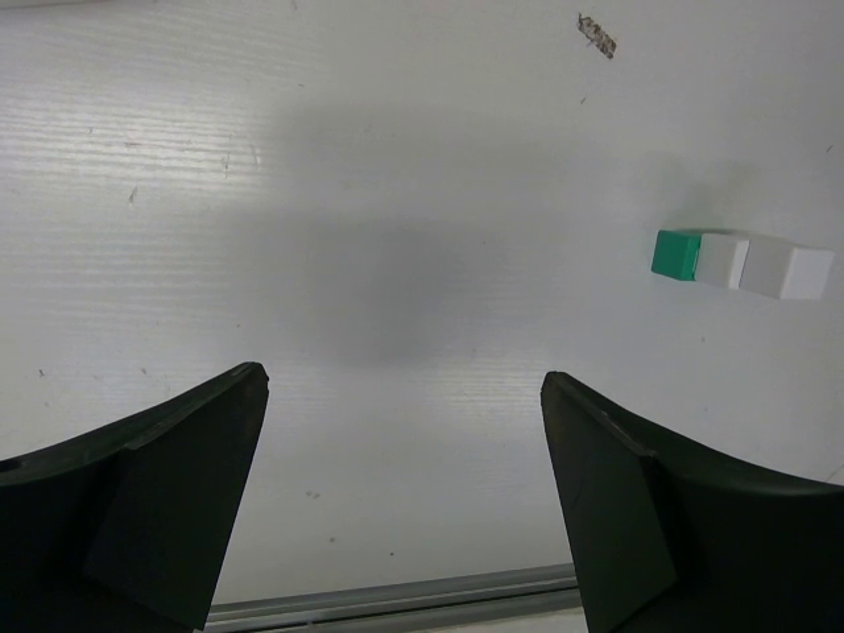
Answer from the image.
How wide is the teal-green cube located at (678, 247), so I know how far to open the claw?
Answer:
About 2.9 cm.
Compare the depth of the teal-green cube located at (678, 247) and the plain white cube located at (783, 269); which is closer to the camera?
Answer:
The plain white cube.
